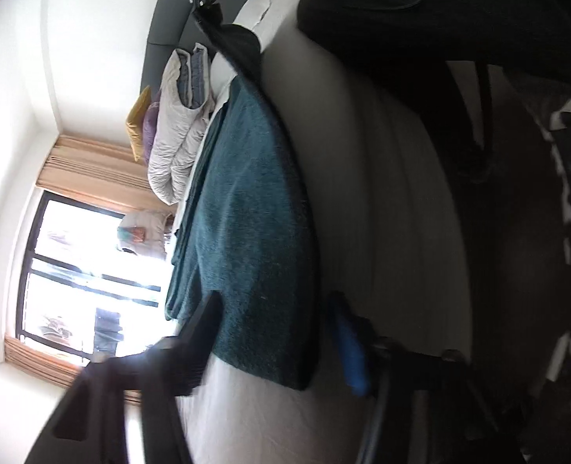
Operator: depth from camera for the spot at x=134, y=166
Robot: 316.3 centimetres
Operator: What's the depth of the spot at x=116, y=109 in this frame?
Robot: 246.1 centimetres
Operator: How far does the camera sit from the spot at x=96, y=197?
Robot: 262.6 centimetres
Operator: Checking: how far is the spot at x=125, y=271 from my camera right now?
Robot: 272.4 centimetres
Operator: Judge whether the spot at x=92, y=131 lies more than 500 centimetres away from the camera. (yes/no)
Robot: No
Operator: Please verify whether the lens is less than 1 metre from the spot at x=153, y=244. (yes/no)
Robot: No
